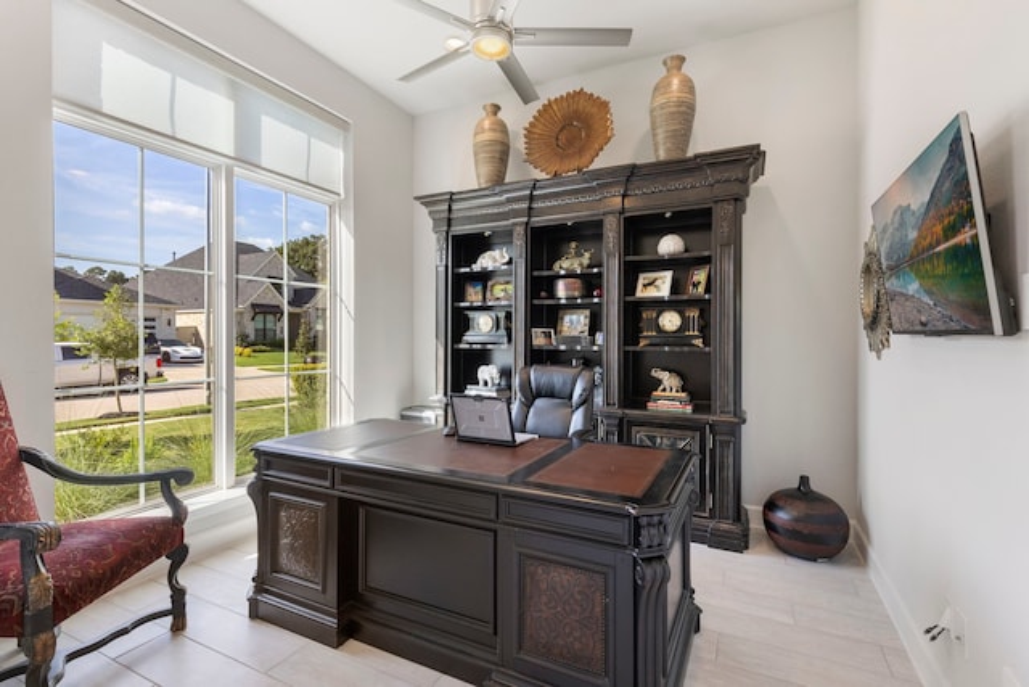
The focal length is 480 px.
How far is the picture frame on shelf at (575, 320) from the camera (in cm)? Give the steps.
Endpoints: (557, 323), (590, 323)
Actual span ≈ 27.2 cm
Span in the image = 590 − 557 = 33 px
Depth = focal length × actual span / span in the image = 480 × 27.2 / 33 = 395.6 cm
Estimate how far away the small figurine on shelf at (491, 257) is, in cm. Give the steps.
Endpoints: (471, 264), (510, 262)
Actual span ≈ 34.0 cm
Span in the image = √((510 − 471)² + (264 − 262)²) = 39 px
Depth = focal length × actual span / span in the image = 480 × 34.0 / 39 = 418.5 cm
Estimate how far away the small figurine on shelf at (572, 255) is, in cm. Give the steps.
Endpoints: (553, 263), (591, 263)
Actual span ≈ 30.8 cm
Span in the image = 591 − 553 = 38 px
Depth = focal length × actual span / span in the image = 480 × 30.8 / 38 = 389.1 cm
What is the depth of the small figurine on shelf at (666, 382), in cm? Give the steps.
Endpoints: (651, 376), (681, 376)
Actual span ≈ 21.8 cm
Span in the image = 681 − 651 = 30 px
Depth = focal length × actual span / span in the image = 480 × 21.8 / 30 = 348.8 cm
